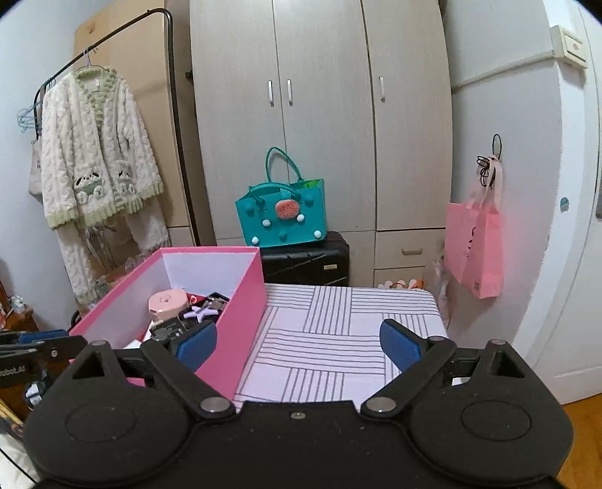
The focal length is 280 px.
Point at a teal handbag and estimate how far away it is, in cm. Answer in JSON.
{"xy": [282, 214], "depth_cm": 93.4}
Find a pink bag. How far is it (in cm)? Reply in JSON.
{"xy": [476, 248], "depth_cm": 73.7}
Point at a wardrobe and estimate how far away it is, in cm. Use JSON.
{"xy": [320, 113], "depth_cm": 95.9}
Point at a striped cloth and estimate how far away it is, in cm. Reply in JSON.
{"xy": [339, 339], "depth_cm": 40.8}
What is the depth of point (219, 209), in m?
1.147
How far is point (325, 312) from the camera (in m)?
0.469
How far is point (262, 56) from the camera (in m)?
0.862
